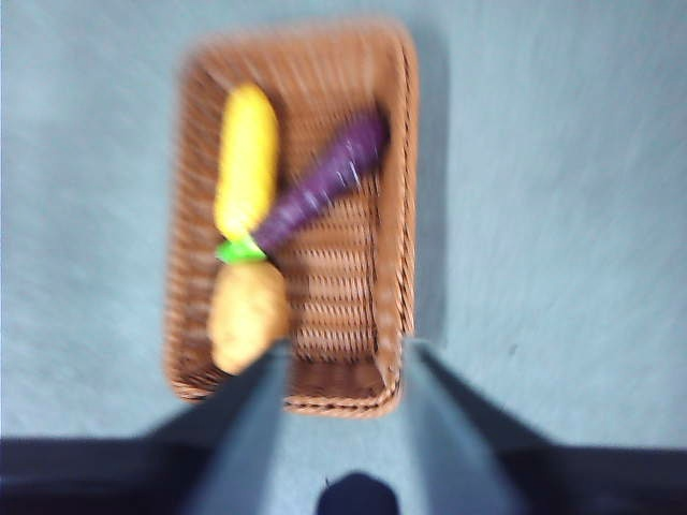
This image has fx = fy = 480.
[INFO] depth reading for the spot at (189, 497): 7 centimetres
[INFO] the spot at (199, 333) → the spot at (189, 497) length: 35 centimetres
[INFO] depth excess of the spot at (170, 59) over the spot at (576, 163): 8 centimetres
